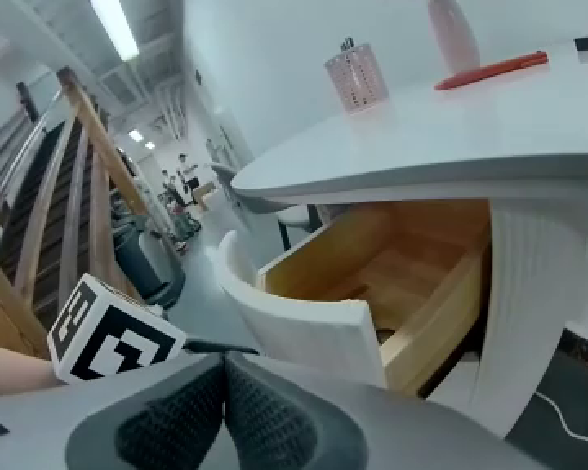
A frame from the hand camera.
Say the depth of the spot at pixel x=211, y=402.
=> about 8.3 centimetres
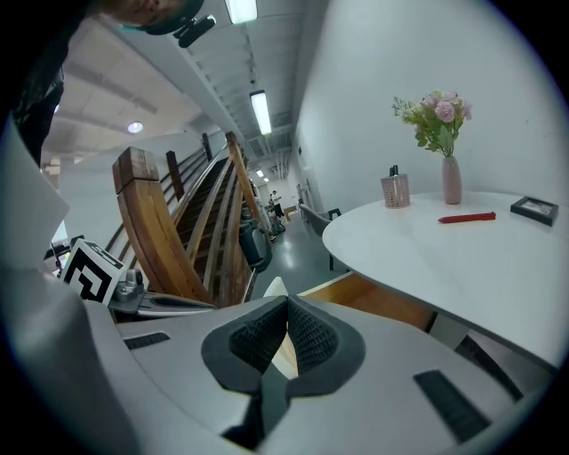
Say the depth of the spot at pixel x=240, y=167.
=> about 222.7 centimetres
